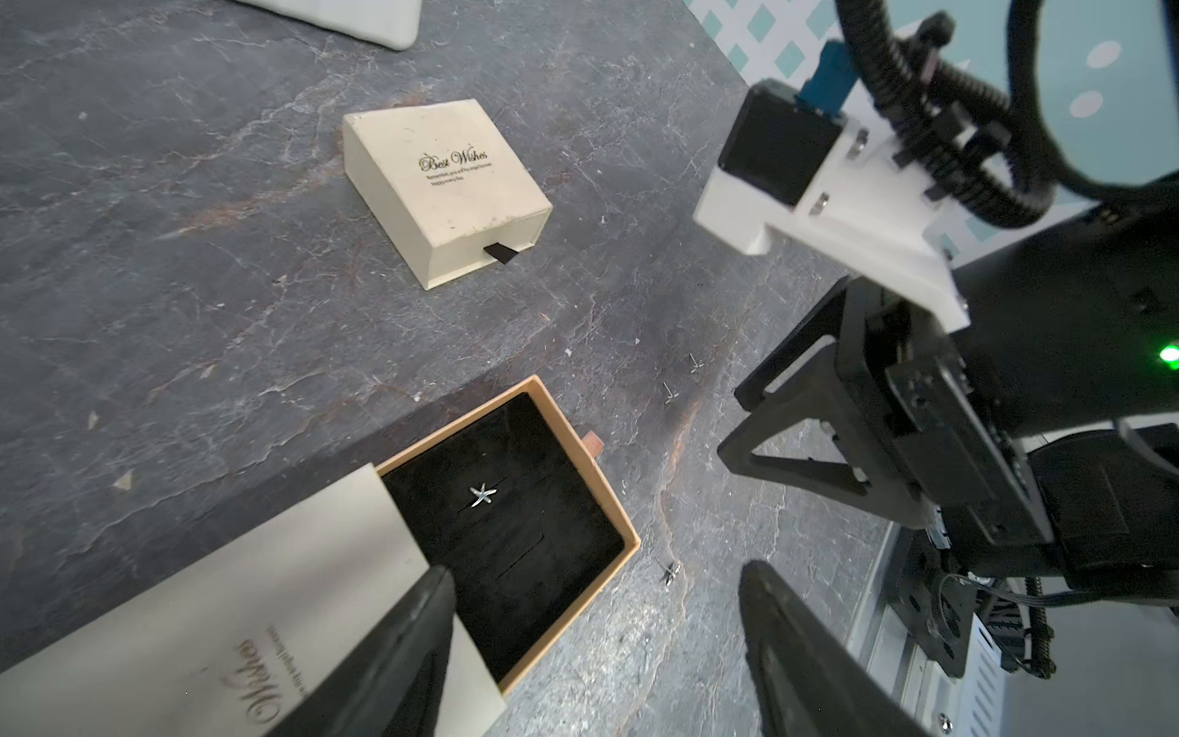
How wide does the hand have to open to take the closed cream box in centimeters? 8.4 cm
In this image, which is closer: the closed cream box or the cream sleeve? the cream sleeve
